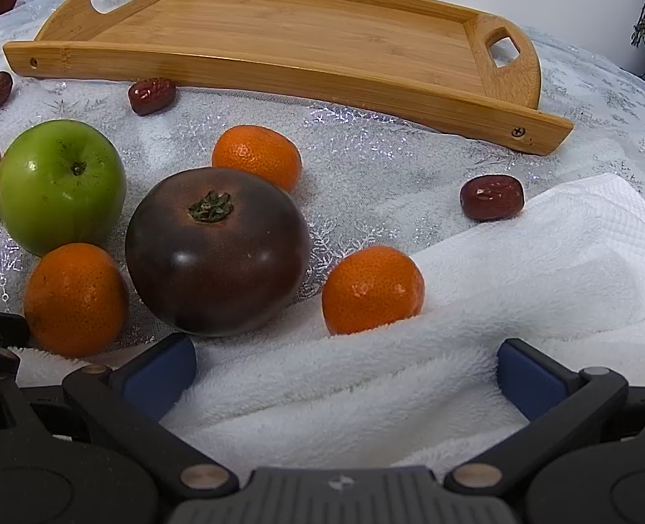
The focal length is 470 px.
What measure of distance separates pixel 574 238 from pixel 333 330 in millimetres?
126

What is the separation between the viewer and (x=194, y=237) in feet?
0.466

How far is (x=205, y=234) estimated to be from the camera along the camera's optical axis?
143mm

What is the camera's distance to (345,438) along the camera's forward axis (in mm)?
123

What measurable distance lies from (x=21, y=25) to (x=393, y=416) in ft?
1.711

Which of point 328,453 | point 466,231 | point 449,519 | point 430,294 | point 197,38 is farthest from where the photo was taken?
point 197,38

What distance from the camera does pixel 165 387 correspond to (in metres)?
0.115

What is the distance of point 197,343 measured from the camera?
15.5 centimetres

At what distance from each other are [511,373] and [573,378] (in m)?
0.040

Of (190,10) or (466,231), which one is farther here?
(190,10)

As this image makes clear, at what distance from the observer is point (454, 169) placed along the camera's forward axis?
0.233 meters

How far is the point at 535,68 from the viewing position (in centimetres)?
26.5

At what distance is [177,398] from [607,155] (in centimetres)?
30.2

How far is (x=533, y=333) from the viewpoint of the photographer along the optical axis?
0.152m

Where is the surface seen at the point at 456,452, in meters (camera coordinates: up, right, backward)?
(-0.056, 0.038, -0.124)

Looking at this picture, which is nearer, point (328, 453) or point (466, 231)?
point (328, 453)

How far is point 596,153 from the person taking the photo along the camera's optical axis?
0.271m

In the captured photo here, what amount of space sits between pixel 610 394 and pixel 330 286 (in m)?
0.099

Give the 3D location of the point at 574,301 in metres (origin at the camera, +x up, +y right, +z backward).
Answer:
(-0.017, 0.099, -0.166)

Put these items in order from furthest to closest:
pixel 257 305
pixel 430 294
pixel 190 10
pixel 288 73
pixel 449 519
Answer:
pixel 190 10
pixel 288 73
pixel 430 294
pixel 257 305
pixel 449 519

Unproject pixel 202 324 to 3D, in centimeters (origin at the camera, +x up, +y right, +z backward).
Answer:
(-2.0, -3.9, -14.6)

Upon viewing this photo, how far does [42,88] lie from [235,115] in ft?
0.493

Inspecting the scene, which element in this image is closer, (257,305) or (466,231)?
(257,305)
